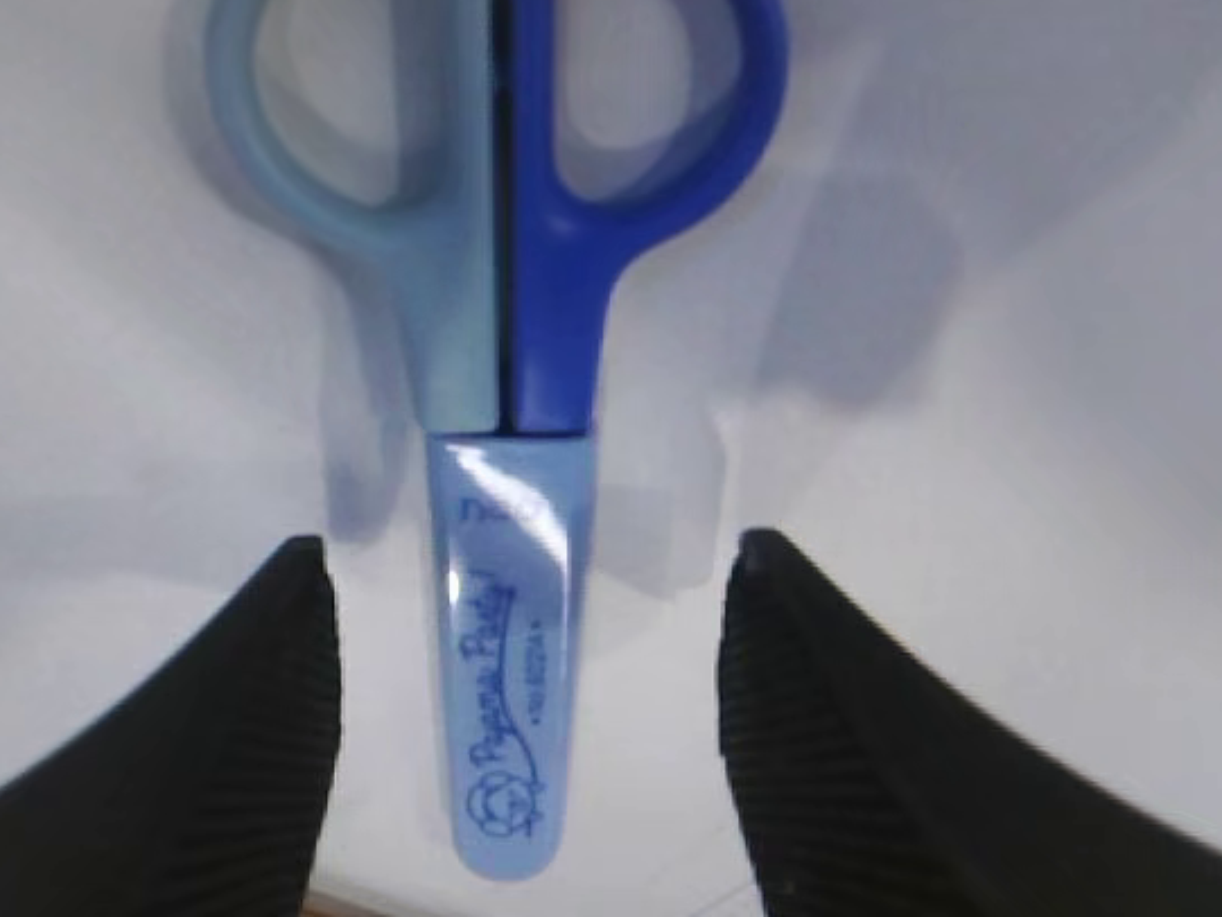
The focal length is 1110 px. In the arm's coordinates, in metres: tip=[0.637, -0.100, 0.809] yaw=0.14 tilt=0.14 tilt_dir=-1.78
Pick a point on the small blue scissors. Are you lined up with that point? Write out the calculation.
Small blue scissors: pixel (500, 297)
Where the gripper would land: (524, 558)
Gap right in the picture: about -0.003 m
Gap up in the picture: about 0.030 m
Picture right, in the arm's axes = (cos(yaw), sin(yaw)) = (cos(0.14), sin(0.14)) = (0.990, 0.140)
Picture up, in the arm's axes = (-sin(yaw), cos(yaw)) = (-0.140, 0.990)
Move = gap right * picture right + gap up * picture up = -0.003 * (0.990, 0.140) + 0.030 * (-0.140, 0.990) = (-0.007, 0.029) m
Goal = tip + move = (0.637, -0.100) + (-0.007, 0.029) = (0.630, -0.071) m
Length of the move = sqrt((-0.007)^2 + 0.029^2) = 0.030 m
Lined up (within 0.02 m)? 0.030 >= 0.02, so no
